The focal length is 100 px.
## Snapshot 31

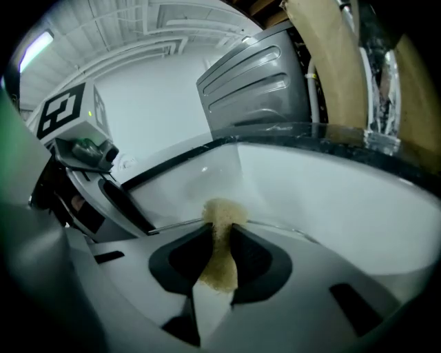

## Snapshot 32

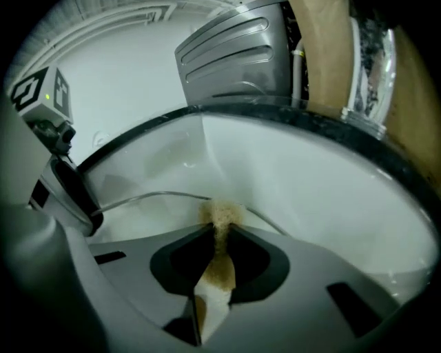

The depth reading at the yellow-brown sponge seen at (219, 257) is 10 cm.
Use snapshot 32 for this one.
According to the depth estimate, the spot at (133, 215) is 13 cm from the camera.
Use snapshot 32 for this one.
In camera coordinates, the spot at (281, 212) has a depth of 12 cm.
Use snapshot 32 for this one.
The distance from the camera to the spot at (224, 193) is 18 cm.
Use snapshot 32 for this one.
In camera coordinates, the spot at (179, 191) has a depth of 17 cm.
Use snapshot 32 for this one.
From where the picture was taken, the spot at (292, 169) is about 9 cm away.
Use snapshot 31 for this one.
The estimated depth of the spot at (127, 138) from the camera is 39 cm.
